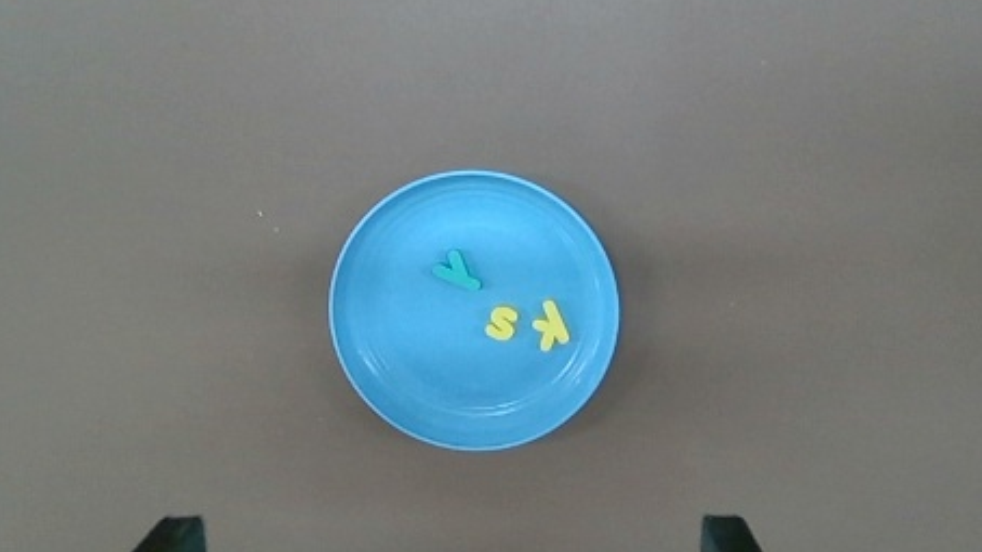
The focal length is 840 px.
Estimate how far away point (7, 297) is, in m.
0.606
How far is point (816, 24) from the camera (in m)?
0.555
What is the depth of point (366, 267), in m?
0.582
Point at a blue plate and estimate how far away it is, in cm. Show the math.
Location: (474, 314)
Opposite edges: (329, 310), (617, 310)
Size in the image = 617 - 329 = 288 px
Real size ≈ 19.7 cm
Depth = focal length × real size / size in the image = 840 × 19.7 / 288 = 57.5 cm
